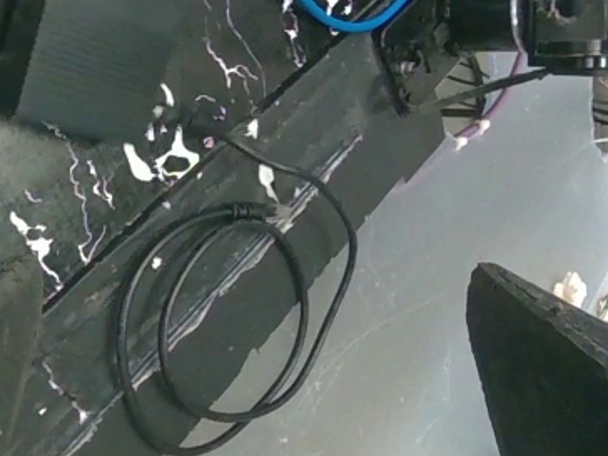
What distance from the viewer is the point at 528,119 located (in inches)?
27.24

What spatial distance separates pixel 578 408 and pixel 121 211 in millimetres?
281

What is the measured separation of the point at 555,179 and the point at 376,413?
34.5cm

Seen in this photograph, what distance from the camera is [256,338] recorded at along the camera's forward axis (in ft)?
1.435

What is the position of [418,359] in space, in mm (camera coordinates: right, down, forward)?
(91, 105, 594)

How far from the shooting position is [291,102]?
0.436m

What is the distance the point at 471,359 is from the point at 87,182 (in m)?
0.445

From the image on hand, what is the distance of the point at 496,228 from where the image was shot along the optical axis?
66.9 centimetres

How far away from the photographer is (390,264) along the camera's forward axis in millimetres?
541

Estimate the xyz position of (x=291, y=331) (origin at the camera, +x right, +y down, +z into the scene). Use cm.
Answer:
(-0.9, 6.5, 46.4)

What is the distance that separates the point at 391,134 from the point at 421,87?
4.5 cm

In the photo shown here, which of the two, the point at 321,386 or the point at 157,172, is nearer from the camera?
the point at 157,172

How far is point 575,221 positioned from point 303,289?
1.551ft

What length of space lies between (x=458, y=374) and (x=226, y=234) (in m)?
0.329

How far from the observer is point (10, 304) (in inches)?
5.08

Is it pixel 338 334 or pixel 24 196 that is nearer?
pixel 24 196

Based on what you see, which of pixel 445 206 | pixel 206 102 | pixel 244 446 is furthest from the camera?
pixel 445 206

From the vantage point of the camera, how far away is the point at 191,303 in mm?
395

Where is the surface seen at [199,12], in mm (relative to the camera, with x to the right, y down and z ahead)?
(-54, -112, 368)

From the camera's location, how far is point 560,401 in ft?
0.352

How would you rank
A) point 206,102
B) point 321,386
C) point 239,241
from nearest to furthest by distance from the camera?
point 206,102
point 239,241
point 321,386

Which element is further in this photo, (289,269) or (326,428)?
(326,428)

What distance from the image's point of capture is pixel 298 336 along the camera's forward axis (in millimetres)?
468
